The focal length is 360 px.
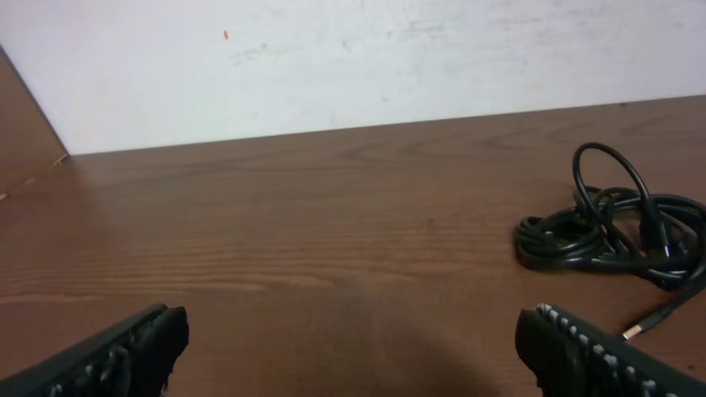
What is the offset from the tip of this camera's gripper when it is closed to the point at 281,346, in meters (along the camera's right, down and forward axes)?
(-0.056, 0.081, 0.183)

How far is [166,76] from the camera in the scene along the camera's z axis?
0.571 meters

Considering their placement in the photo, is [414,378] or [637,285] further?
[637,285]

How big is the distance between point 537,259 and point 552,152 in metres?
0.233

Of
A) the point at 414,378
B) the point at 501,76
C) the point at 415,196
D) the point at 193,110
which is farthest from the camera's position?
the point at 193,110

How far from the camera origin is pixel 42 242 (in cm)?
43.2

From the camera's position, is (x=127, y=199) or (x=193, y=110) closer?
(x=127, y=199)

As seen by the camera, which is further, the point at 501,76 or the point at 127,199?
the point at 501,76

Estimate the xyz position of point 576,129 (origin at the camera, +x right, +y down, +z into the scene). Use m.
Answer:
(0.322, -0.101, 0.518)

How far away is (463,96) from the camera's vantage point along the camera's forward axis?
0.581 metres

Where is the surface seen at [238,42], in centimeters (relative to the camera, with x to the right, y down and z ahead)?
(-17.7, -23.8, 54.0)

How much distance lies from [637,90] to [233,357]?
2.261ft

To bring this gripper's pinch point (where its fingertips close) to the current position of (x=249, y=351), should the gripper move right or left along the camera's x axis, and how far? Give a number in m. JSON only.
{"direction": "left", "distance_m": 0.081}

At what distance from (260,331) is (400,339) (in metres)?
0.114

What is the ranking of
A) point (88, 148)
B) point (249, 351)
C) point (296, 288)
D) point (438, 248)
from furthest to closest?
point (88, 148) → point (438, 248) → point (296, 288) → point (249, 351)

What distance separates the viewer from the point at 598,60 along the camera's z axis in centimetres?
54.5

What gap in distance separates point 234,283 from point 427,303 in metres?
0.180

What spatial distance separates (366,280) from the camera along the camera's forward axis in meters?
0.325

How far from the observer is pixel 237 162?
55.3 cm

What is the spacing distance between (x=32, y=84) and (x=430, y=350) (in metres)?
0.732

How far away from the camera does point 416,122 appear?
0.601m

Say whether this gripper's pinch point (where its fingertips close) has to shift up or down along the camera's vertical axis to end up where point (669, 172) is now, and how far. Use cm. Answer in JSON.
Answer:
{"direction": "up", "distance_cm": 6.4}

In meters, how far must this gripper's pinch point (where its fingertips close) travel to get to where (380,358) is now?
0.185

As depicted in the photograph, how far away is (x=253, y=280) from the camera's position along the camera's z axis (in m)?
0.341

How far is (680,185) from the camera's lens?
1.265 ft

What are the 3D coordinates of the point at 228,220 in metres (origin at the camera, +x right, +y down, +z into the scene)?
(-0.151, 0.025, 0.428)

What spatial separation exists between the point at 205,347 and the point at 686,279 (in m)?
0.376
